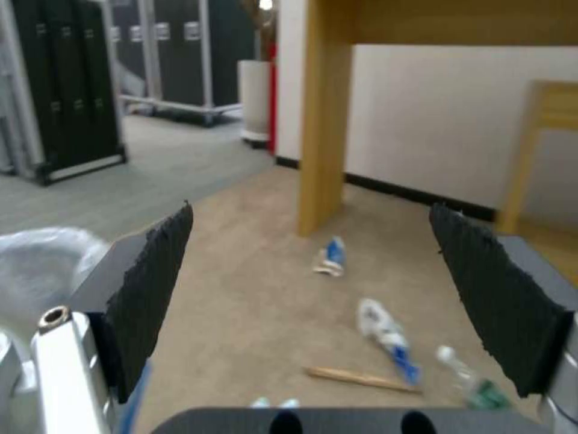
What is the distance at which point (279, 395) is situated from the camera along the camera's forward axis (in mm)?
613

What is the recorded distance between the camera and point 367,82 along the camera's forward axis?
1514 mm

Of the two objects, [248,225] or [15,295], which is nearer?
[15,295]

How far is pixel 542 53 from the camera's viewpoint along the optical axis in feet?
3.68

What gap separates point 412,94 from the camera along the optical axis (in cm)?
140.4

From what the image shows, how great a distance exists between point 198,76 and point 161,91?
60.4 centimetres

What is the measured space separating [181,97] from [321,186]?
2118 mm

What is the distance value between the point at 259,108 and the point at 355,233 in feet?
4.14

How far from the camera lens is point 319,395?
0.61 m

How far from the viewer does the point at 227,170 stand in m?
1.83

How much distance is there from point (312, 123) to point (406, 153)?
2.146 ft

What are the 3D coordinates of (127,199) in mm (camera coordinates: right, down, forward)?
(-807, -61, 1427)

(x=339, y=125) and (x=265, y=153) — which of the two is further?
(x=265, y=153)

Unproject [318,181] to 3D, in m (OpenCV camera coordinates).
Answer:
(0.124, -0.107, 1.197)

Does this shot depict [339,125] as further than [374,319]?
Yes

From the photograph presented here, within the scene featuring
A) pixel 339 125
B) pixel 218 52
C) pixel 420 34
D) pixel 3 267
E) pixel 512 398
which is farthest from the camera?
pixel 218 52

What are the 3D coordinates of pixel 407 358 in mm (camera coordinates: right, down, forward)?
(273, 245, 653)

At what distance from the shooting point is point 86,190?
1516 mm

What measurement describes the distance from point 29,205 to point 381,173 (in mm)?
1755

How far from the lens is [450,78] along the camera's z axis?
4.276 ft

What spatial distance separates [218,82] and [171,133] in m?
0.56

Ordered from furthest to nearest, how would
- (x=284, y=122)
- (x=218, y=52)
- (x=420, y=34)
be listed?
1. (x=218, y=52)
2. (x=284, y=122)
3. (x=420, y=34)

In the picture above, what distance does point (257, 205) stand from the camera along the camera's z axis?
1.40 metres
